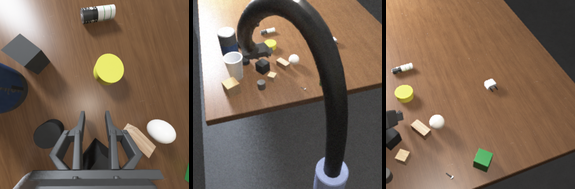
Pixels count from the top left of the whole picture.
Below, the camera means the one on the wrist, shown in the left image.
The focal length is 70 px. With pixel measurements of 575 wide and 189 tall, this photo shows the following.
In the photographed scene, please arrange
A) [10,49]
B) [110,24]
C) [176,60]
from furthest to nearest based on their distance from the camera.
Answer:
[176,60]
[110,24]
[10,49]

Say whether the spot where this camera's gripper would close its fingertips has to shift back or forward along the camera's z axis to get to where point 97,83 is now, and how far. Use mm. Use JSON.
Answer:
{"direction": "forward", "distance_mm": 18}

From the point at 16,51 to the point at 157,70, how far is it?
27.7cm

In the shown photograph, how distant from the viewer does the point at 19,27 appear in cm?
12.5

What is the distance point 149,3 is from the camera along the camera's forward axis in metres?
0.189

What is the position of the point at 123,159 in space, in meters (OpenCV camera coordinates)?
(0.059, 0.134, 0.147)

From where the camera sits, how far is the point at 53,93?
0.129 m

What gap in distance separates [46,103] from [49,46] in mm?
104

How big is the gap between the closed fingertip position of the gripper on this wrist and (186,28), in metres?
0.368

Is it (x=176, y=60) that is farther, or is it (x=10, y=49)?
(x=176, y=60)

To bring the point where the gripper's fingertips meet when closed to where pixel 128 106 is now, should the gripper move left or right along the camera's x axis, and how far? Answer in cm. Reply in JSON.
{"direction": "right", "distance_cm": 7.4}

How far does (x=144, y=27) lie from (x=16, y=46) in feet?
0.881

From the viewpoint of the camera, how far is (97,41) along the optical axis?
15.2 centimetres

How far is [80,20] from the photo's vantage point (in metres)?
0.148

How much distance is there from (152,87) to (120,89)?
0.088 metres

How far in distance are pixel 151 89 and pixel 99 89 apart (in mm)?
129

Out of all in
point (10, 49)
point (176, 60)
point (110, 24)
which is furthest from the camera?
point (176, 60)

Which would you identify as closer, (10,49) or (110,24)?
(10,49)

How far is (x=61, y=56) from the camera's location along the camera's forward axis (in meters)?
0.136

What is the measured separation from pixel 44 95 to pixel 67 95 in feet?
0.128

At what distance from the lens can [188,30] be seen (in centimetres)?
21.3

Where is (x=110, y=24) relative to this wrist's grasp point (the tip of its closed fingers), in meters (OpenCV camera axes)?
(0.035, -0.196, 0.033)

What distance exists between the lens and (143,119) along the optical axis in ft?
0.534

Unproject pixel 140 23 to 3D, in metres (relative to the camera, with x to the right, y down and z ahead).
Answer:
(0.115, -0.179, 0.179)

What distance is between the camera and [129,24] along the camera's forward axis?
0.172 metres

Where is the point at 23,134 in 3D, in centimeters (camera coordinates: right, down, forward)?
(-11.6, 6.6, 11.6)
